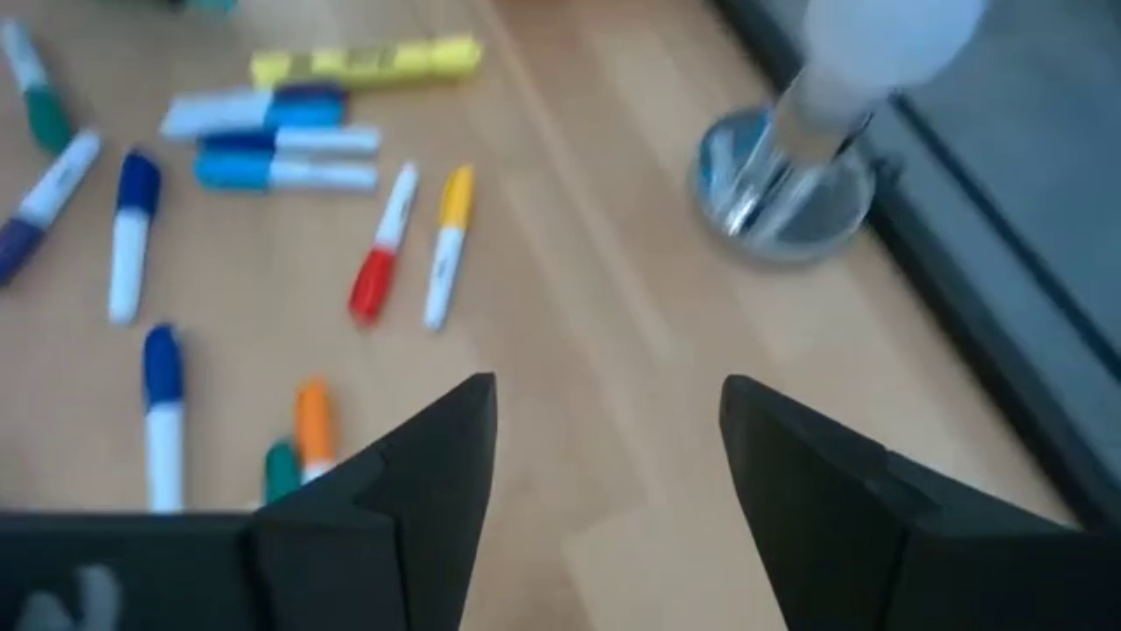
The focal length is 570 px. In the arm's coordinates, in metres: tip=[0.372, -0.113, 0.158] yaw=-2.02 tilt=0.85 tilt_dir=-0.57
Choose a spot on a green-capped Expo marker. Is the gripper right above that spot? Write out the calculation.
Green-capped Expo marker: at (48, 121)
Going straight down, the gripper lands at: (527, 525)
Offset right in the picture ≈ -0.243 m
Offset up in the picture ≈ 0.177 m
Picture right, in the arm's axes = (cos(yaw), sin(yaw)) = (cos(-2.02), sin(-2.02)) = (-0.434, -0.901)
Picture up, in the arm's axes = (-sin(yaw), cos(yaw)) = (0.901, -0.434)
Move = offset right * picture right + offset up * picture up = -0.243 * (-0.434, -0.901) + 0.177 * (0.901, -0.434) = (0.265, 0.142) m
New position = tip + move = (0.372, -0.113) + (0.265, 0.142) = (0.637, 0.029) m
Distance to move = sqrt(0.265^2 + 0.142^2) = 0.301 m
Lined up (within 0.02 m)? 0.301 >= 0.02, so no
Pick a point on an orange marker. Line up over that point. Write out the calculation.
Orange marker: at (312, 400)
Going straight down, the gripper lands at: (527, 525)
Offset right in the picture ≈ -0.095 m
Offset up in the picture ≈ 0.045 m
Picture right, in the arm's axes = (cos(yaw), sin(yaw)) = (cos(-2.02), sin(-2.02)) = (-0.434, -0.901)
Picture up, in the arm's axes = (-sin(yaw), cos(yaw)) = (0.901, -0.434)
Move = offset right * picture right + offset up * picture up = -0.095 * (-0.434, -0.901) + 0.045 * (0.901, -0.434) = (0.082, 0.066) m
New position = tip + move = (0.372, -0.113) + (0.082, 0.066) = (0.454, -0.047) m
Distance to move = sqrt(0.082^2 + 0.066^2) = 0.105 m
Already lined up (within 0.02 m)? 0.105 >= 0.02, so no
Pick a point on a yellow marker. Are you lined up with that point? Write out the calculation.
Yellow marker: at (387, 63)
Going straight down, the gripper lands at: (527, 525)
Offset right in the picture ≈ -0.087 m
Offset up in the picture ≈ 0.233 m
Picture right, in the arm's axes = (cos(yaw), sin(yaw)) = (cos(-2.02), sin(-2.02)) = (-0.434, -0.901)
Picture up, in the arm's axes = (-sin(yaw), cos(yaw)) = (0.901, -0.434)
Move = offset right * picture right + offset up * picture up = -0.087 * (-0.434, -0.901) + 0.233 * (0.901, -0.434) = (0.248, -0.023) m
New position = tip + move = (0.372, -0.113) + (0.248, -0.023) = (0.620, -0.136) m
Distance to move = sqrt(0.248^2 + (-0.023)^2) = 0.249 m
Lined up (within 0.02 m)? 0.249 >= 0.02, so no
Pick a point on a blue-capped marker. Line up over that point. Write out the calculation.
Blue-capped marker: at (137, 190)
Going straight down, the gripper lands at: (527, 525)
Offset right in the picture ≈ -0.193 m
Offset up in the picture ≈ 0.142 m
Picture right, in the arm's axes = (cos(yaw), sin(yaw)) = (cos(-2.02), sin(-2.02)) = (-0.434, -0.901)
Picture up, in the arm's axes = (-sin(yaw), cos(yaw)) = (0.901, -0.434)
Move = offset right * picture right + offset up * picture up = -0.193 * (-0.434, -0.901) + 0.142 * (0.901, -0.434) = (0.212, 0.112) m
New position = tip + move = (0.372, -0.113) + (0.212, 0.112) = (0.584, -0.001) m
Distance to move = sqrt(0.212^2 + 0.112^2) = 0.240 m
Already lined up (within 0.02 m)? 0.240 >= 0.02, so no
